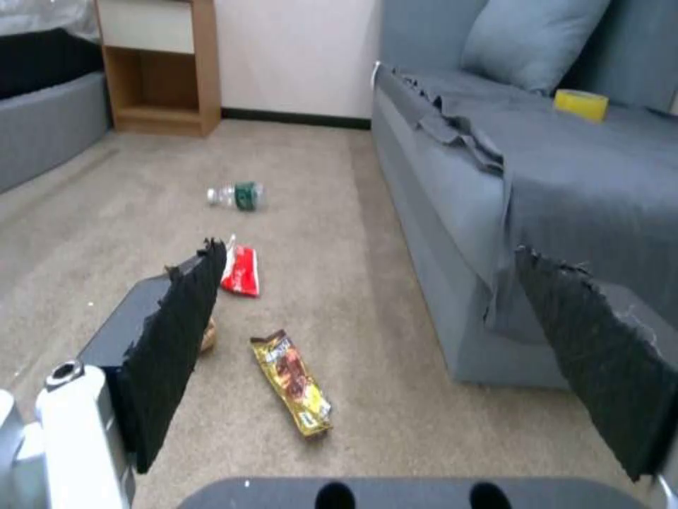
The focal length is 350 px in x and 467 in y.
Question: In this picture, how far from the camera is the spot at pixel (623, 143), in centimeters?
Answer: About 67.1 cm.

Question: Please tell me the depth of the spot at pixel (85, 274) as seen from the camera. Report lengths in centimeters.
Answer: 77.5 cm.

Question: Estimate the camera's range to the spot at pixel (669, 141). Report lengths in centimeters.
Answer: Close to 71.5 cm.

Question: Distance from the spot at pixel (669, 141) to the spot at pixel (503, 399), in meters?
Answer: roughly 0.552 m

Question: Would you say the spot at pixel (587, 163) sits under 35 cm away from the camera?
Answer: nope

